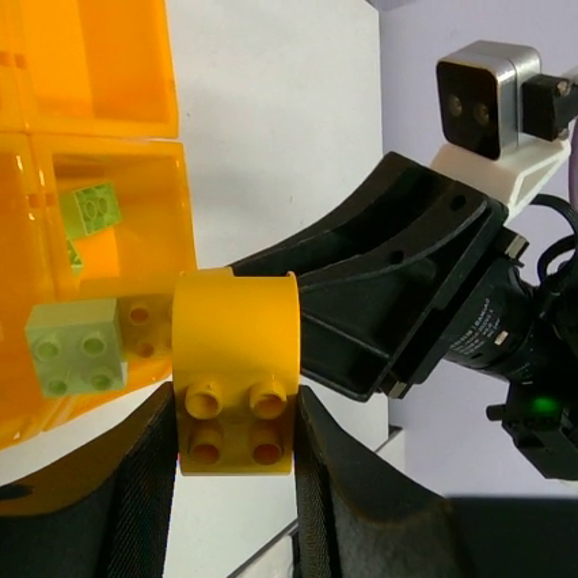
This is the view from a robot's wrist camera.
If we keep only the pixel columns to the right of the lime green studded brick at 88,209's center, is the yellow lego at 236,326's center kept? -> Yes
To push the lime green studded brick at 88,209 off the farther of the photo's left and right edges, which side of it do I poke, right or left? -> Left
